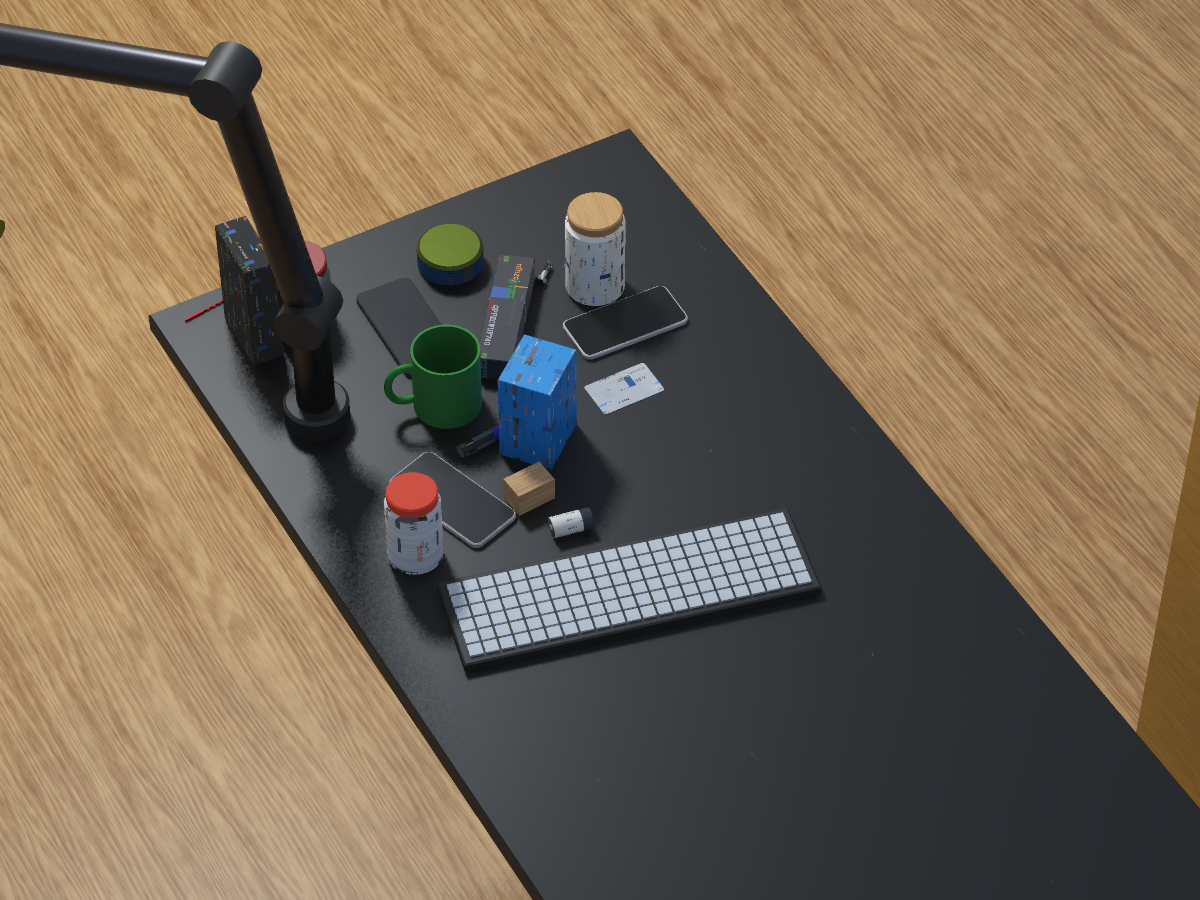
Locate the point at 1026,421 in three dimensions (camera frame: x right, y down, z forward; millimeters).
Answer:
(674, -45, 5616)

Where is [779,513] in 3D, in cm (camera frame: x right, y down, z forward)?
(21.5, 7.6, 425.9)

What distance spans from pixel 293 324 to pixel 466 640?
433mm

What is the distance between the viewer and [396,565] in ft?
13.80

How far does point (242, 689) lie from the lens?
17.238 ft

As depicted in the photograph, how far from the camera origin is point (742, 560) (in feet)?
13.81

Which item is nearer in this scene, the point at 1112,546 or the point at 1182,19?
the point at 1112,546

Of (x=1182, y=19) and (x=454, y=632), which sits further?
(x=1182, y=19)

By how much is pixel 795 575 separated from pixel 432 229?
717mm

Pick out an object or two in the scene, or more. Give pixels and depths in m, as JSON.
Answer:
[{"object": "battery", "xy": [571, 522], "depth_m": 4.241}, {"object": "phone", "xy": [625, 322], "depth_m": 4.483}]

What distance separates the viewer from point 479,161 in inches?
236.64

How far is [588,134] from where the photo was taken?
6056 millimetres

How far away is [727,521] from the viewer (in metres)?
4.25

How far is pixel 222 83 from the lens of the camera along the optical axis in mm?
3960

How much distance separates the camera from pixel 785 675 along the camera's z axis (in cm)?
411.6

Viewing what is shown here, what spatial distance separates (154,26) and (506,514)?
7.336ft

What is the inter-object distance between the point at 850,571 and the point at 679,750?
1.105ft

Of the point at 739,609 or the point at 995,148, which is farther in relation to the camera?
the point at 995,148
